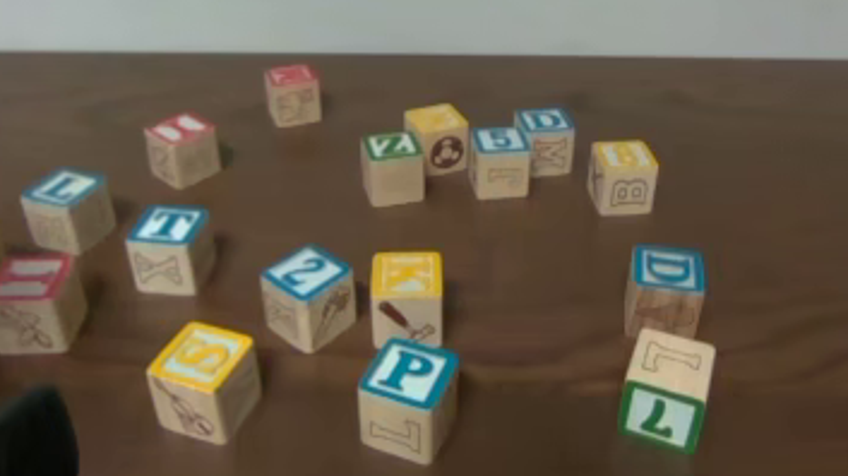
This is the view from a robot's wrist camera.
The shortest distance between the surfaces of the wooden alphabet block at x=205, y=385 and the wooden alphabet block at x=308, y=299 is 3.0 cm.
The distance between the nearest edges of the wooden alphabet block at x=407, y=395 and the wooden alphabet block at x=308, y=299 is 4.3 cm.
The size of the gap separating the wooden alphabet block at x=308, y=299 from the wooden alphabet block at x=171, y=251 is 4.4 cm.
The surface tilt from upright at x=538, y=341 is 90 degrees.
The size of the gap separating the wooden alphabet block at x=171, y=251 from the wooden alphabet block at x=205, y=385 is 5.9 cm.
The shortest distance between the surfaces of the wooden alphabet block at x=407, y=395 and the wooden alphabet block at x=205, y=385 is 4.4 cm.
